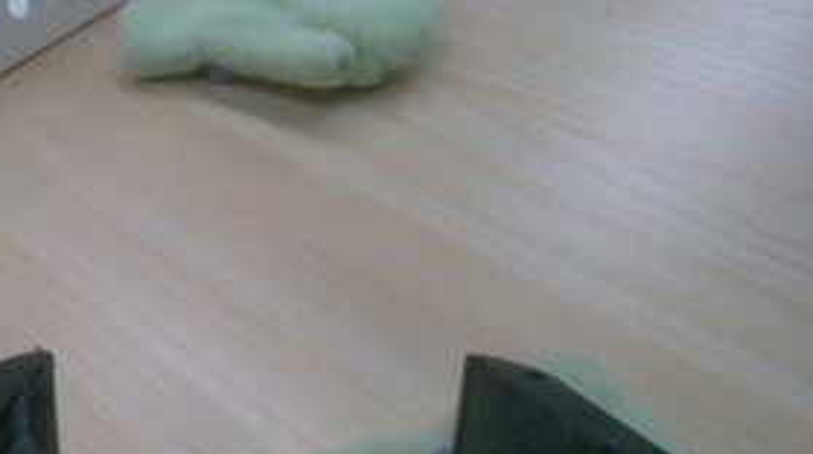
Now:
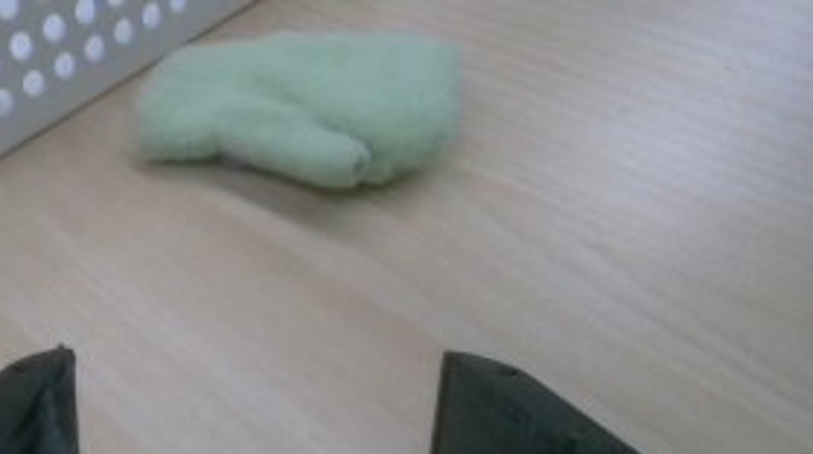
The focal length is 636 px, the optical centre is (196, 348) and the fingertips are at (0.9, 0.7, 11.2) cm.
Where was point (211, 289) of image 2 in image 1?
[199, 190]
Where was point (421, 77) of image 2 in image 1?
out of view
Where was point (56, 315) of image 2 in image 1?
[45, 221]
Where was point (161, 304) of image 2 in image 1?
[150, 206]
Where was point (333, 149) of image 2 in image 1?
[319, 46]
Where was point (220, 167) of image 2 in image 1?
[206, 81]
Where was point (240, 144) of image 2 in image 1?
[225, 49]
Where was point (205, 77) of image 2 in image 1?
out of view
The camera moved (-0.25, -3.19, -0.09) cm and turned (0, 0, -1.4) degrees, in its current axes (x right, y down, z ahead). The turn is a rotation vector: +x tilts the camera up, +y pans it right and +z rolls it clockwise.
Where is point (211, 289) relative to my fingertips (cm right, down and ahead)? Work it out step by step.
Match in image 1: (199, 190)
Lens distortion: small
With the camera's turn undone = (199, 190) rotated by (0, 0, 1.4) degrees = (203, 190)
Shift in y = 190 − 289 = -99 px
Pixels from centre = 190 − 348 = -158 px
Depth = (focal length × move down − pixels from centre × move ahead) ÷ shift = (636 × (-3.19) − (-158) × (-0.09)) ÷ (-99) = (-2028.84 − 14.22) ÷ (-99) = -2043.06 ÷ (-99) = 20.6 cm
Right of the camera = (x − centre x) × depth ÷ focal length = (211 − 196) × 20.6 ÷ 636 = 0.5 cm
Down from the camera = (y − centre y) × depth ÷ focal length = (289 − 348) × 20.6 ÷ 636 = -1.9 cm
From the fingertips = (right, down, depth) − fingertips = (0.5, -1.9, 20.6) − (0.9, 0.7, 11.2) = (-0.4, -2.6, 9.4) cm
Between the fingers? no
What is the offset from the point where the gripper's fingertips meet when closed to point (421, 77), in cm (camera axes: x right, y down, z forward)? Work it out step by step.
Match in image 1: out of view, so can't triangulate
Estimated depth ≈ 22.0 cm
Right of the camera = (x − centre x) × depth ÷ focal length = (421 − 196) × 22.0 ÷ 636 = 7.8 cm
Down from the camera = (y − centre y) × depth ÷ focal length = (77 − 348) × 22.0 ÷ 636 = -9.4 cm
From the fingertips = (right, down, depth) − fingertips = (7.8, -9.4, 22.0) − (0.9, 0.7, 11.2) = (6.9, -10.1, 10.8) cm
Between the fingers? no
